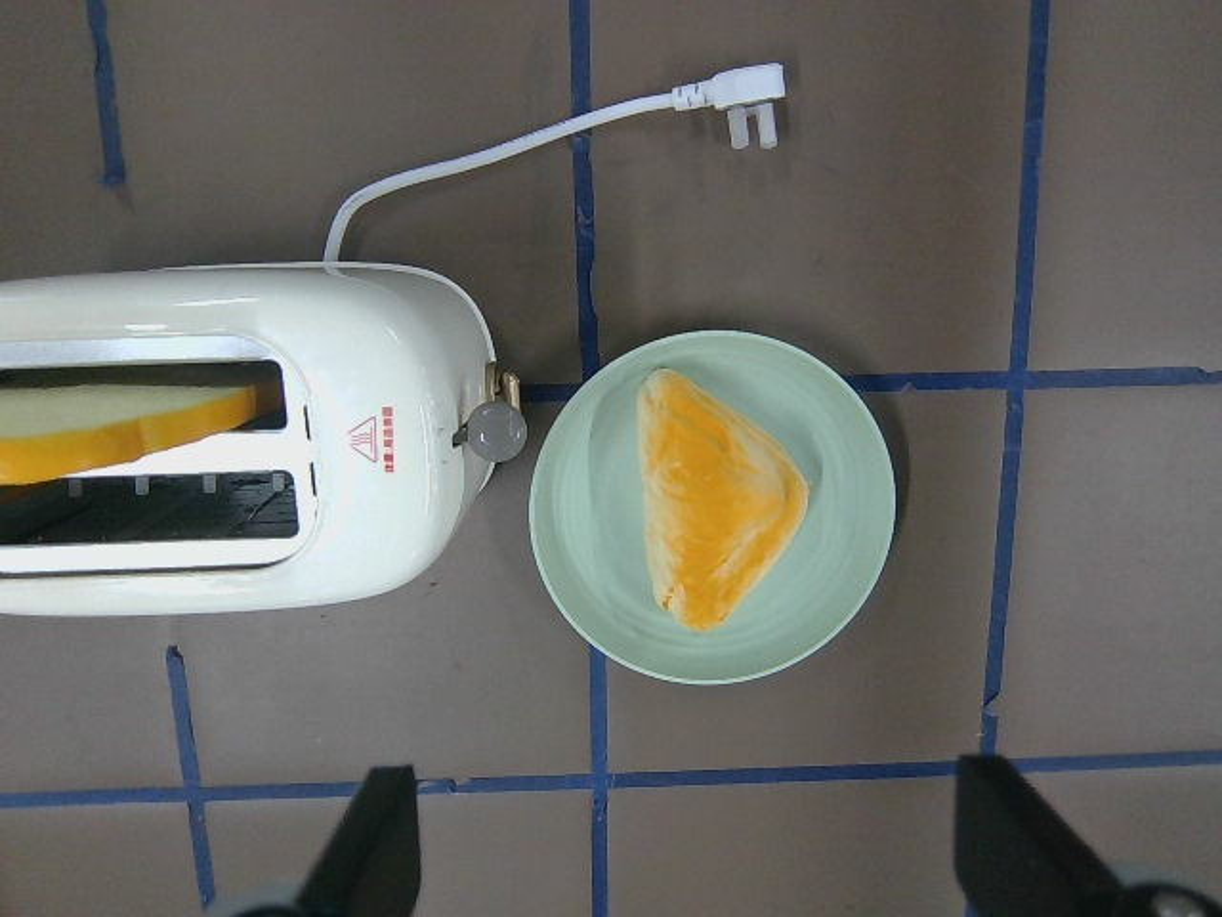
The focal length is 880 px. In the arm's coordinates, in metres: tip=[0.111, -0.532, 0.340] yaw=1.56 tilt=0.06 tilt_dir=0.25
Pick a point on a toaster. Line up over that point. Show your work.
Toaster: pixel (325, 501)
Going straight down, the gripper lands at: (628, 471)
Gap right in the picture ≈ -0.119 m
Gap up in the picture ≈ 0.017 m (as if seen from straight overhead; perspective puts the point's pixel below the landing spot)
Picture right, in the arm's axes = (cos(yaw), sin(yaw)) = (cos(1.56), sin(1.56)) = (0.011, 1.000)
Picture up, in the arm's axes = (-sin(yaw), cos(yaw)) = (-1.000, 0.011)
Move = gap right × picture right + gap up × picture up = -0.119 × (0.011, 1.000) + 0.017 × (-1.000, 0.011) = (-0.018, -0.119) m
Goal = tip + move = (0.111, -0.532) + (-0.018, -0.119) = (0.093, -0.651) m
Length of the move = √((-0.018)² + (-0.119)²) = 0.120 m
Lined up to begin with (within 0.02 m)? 0.120 ≥ 0.02, so no
